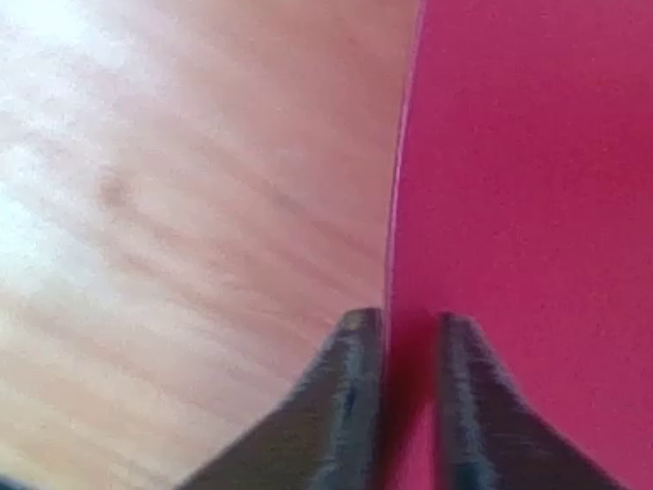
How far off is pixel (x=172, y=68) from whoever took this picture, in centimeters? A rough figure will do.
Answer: 29 centimeters.
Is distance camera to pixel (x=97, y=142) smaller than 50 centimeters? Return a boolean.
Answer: True
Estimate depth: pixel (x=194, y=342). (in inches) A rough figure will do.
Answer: 12 inches.
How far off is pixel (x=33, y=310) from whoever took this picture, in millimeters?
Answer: 305 millimeters.
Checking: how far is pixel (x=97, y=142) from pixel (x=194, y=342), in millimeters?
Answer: 62 millimeters.
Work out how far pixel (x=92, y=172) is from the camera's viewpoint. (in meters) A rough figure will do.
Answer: 0.29 meters.
